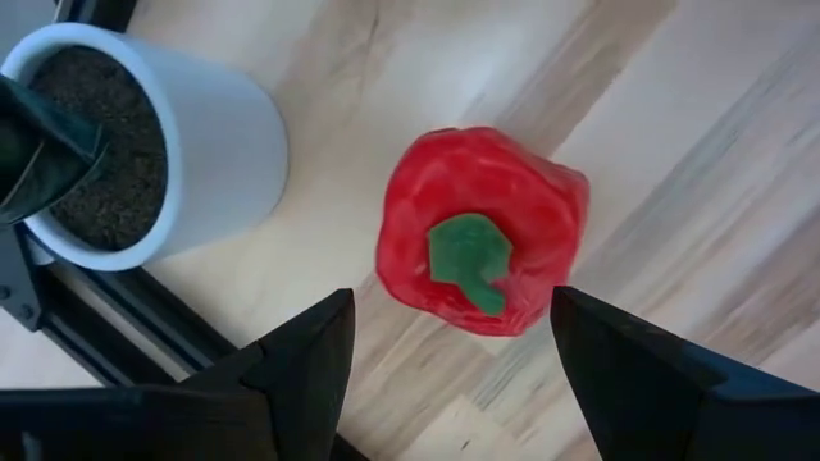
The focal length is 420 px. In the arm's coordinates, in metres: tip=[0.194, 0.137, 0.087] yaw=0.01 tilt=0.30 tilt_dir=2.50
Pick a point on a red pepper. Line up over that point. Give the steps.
Red pepper: pixel (481, 250)
Spot straight below the gripper: (463, 283)
Error right in the picture ~ 0.006 m
Error up in the picture ~ 0.011 m
Picture right, in the arm's axes = (cos(yaw), sin(yaw)) = (cos(0.01), sin(0.01)) = (1.000, 0.010)
Picture up, in the arm's axes = (-sin(yaw), cos(yaw)) = (-0.010, 1.000)
Move = error right * picture right + error up * picture up = 0.006 * (1.000, 0.010) + 0.011 * (-0.010, 1.000) = (0.006, 0.011) m
Target = tip + move = (0.194, 0.137) + (0.006, 0.011) = (0.200, 0.148) m
Distance to move = sqrt(0.006**2 + 0.011**2) = 0.013 m
Lined up before moving (within 0.02 m)? 0.013 < 0.02, so yes
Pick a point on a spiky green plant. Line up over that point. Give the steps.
Spiky green plant: pixel (49, 144)
Spot straight below the gripper: (463, 283)
Error right in the picture ~ -0.133 m
Error up in the picture ~ 0.044 m
Picture right, in the arm's axes = (cos(yaw), sin(yaw)) = (cos(0.01), sin(0.01)) = (1.000, 0.010)
Picture up, in the arm's axes = (-sin(yaw), cos(yaw)) = (-0.010, 1.000)
Move = error right * picture right + error up * picture up = -0.133 * (1.000, 0.010) + 0.044 * (-0.010, 1.000) = (-0.133, 0.043) m
Target = tip + move = (0.194, 0.137) + (-0.133, 0.043) = (0.061, 0.180) m
Distance to move = sqrt((-0.133)**2 + 0.043**2) = 0.140 m
Lined up before moving (within 0.02 m)? 0.140 >= 0.02, so no
